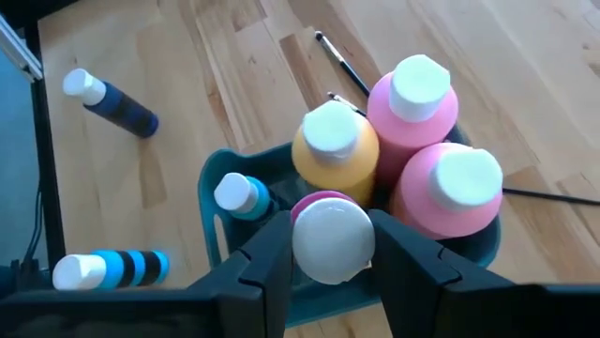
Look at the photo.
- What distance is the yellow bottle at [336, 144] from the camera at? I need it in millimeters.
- 144 mm.
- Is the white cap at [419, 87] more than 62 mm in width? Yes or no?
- No.
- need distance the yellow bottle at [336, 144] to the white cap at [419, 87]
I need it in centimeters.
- 4.8 cm.
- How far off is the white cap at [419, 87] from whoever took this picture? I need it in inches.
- 5.7 in.
